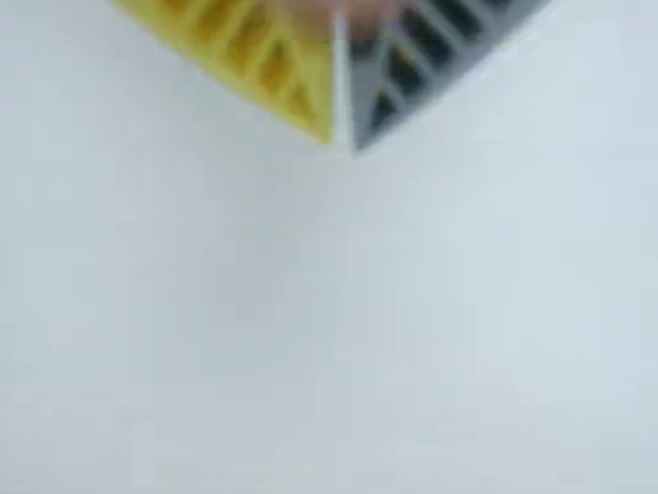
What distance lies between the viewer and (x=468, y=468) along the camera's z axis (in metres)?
0.190

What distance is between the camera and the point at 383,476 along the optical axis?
19.1 cm

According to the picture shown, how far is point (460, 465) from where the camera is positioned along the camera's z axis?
190 mm

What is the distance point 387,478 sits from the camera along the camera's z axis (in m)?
0.191

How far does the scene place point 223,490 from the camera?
193 millimetres

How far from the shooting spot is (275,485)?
192 millimetres

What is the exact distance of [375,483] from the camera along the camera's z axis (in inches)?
7.51
